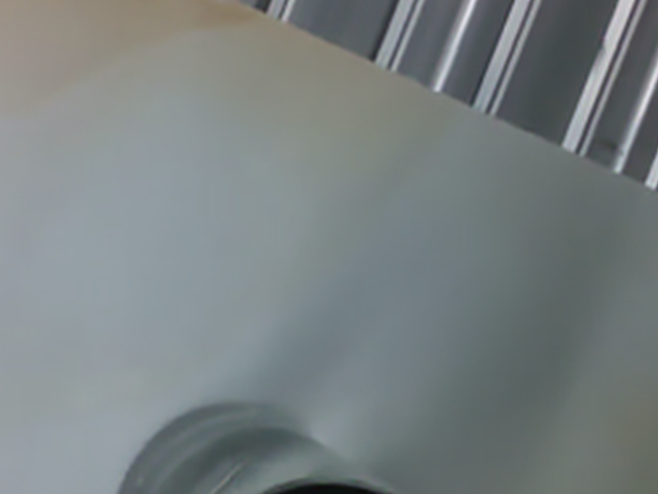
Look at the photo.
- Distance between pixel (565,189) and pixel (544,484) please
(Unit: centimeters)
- ~10.3 centimeters
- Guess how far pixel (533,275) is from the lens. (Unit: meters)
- ~0.396 meters
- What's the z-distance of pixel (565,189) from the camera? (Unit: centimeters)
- ~39.7 centimeters
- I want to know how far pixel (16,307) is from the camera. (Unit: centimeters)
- ~31.7 centimeters
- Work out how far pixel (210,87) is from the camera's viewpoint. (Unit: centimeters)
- ~33.4 centimeters
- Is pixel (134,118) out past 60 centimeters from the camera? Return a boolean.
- false
